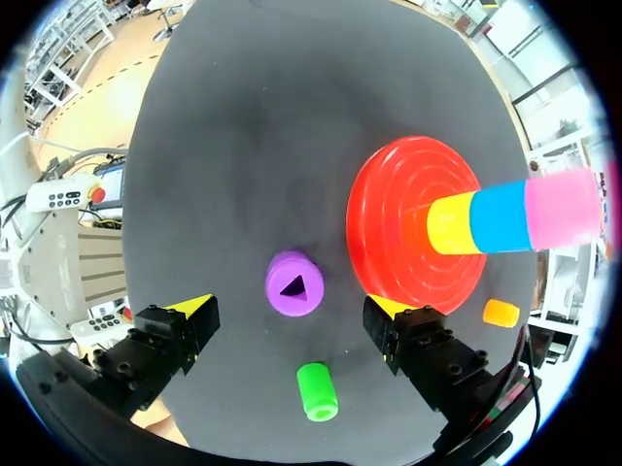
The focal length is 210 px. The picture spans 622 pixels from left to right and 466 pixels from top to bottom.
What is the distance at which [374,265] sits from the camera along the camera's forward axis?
135mm

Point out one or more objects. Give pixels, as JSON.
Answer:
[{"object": "pink cylinder", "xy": [561, 206]}]

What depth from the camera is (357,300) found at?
15.4cm

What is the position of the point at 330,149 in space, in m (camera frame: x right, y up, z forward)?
(0.027, 0.065, 0.160)

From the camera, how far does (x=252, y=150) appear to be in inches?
6.15

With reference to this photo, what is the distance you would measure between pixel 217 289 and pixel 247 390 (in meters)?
0.11

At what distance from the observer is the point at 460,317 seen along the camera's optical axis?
160mm

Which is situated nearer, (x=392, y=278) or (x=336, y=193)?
(x=392, y=278)

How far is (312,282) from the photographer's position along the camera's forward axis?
0.10 metres

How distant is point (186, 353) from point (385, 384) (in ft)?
0.63

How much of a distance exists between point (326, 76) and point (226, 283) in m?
0.21

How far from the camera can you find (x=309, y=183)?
0.16 metres

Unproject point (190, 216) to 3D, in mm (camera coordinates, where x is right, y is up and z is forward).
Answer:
(-88, 9, 150)

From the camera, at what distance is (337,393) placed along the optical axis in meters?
0.15

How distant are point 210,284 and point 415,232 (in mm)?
163

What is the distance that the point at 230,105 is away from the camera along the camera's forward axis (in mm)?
157

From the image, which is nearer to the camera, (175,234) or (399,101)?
(175,234)
